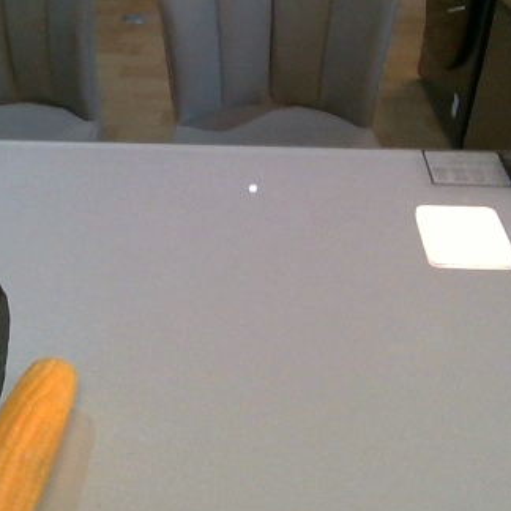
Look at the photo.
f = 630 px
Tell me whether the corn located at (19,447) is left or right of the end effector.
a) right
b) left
b
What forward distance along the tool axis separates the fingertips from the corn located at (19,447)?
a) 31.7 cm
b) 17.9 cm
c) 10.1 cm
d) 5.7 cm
b
